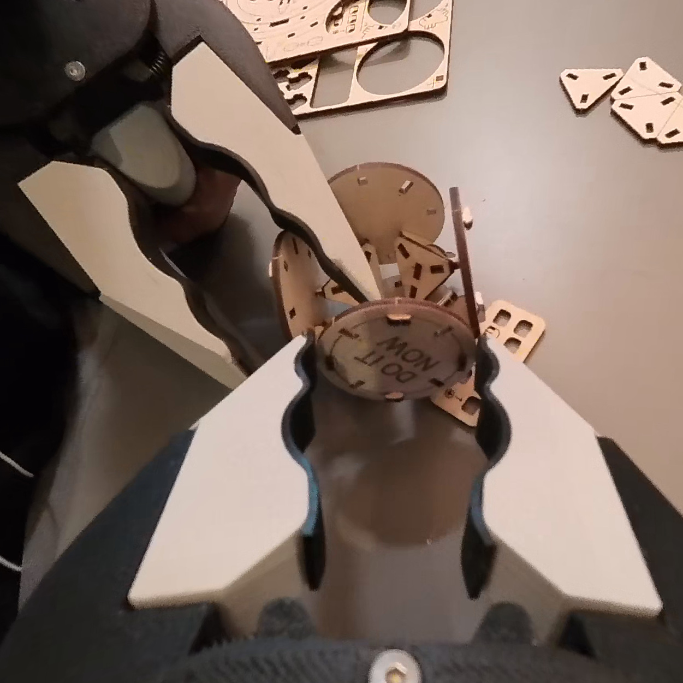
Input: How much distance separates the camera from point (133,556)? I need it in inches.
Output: Depth: 2.7 in.
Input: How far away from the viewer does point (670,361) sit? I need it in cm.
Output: The camera is 15.0 cm from point (670,361).
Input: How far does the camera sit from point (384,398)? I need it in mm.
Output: Around 156 mm.
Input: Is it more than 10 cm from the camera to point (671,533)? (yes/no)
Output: No.
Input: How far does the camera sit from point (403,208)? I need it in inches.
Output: Roughly 6.6 in from the viewpoint.
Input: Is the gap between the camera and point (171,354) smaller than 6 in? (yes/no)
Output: No.
